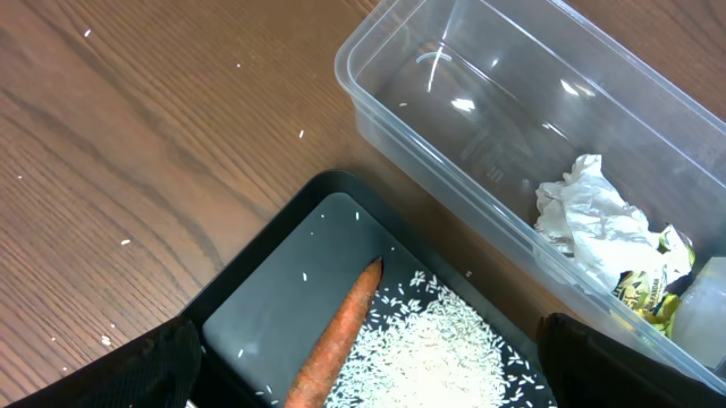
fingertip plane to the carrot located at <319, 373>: 112 mm
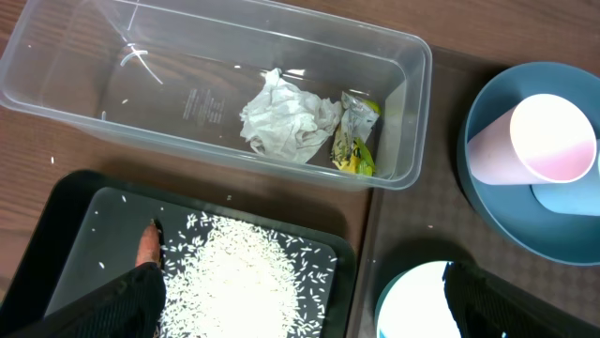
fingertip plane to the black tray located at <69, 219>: 159 mm
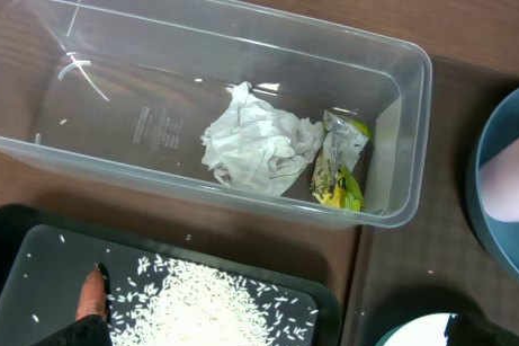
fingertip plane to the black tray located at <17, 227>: 178 mm
